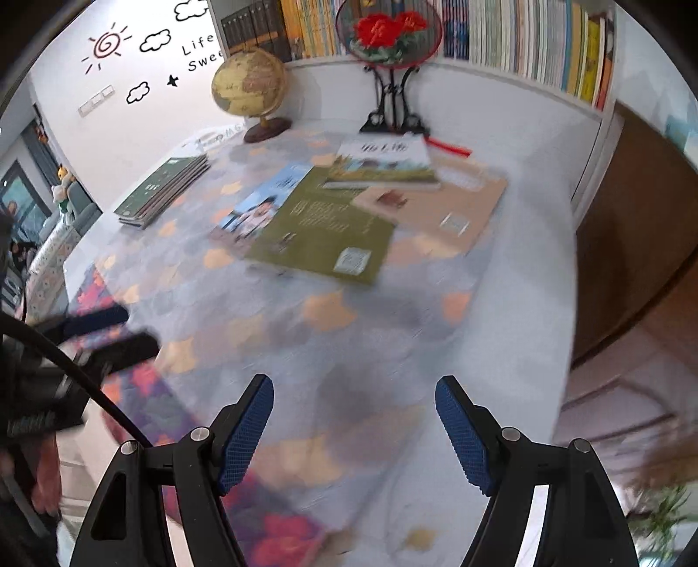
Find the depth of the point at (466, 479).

Somewhere near 172 millimetres.

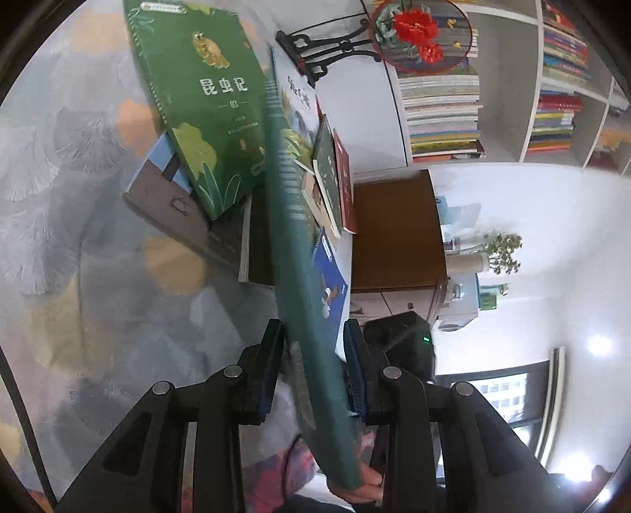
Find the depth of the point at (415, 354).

Somewhere near 179 millimetres.

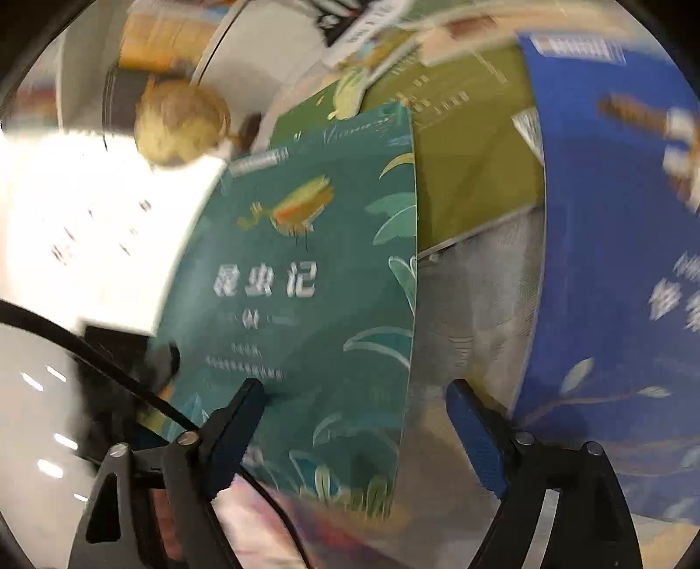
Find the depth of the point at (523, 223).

Somewhere near 88 millimetres.

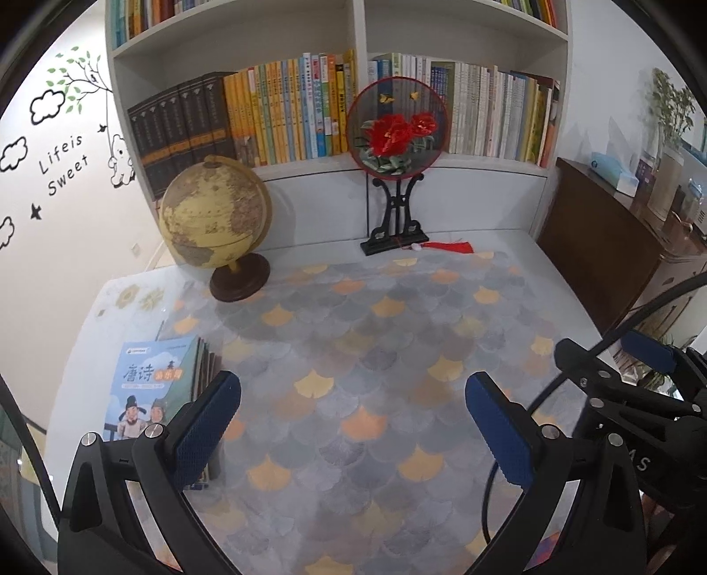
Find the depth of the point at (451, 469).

Somewhere near 261 millimetres.

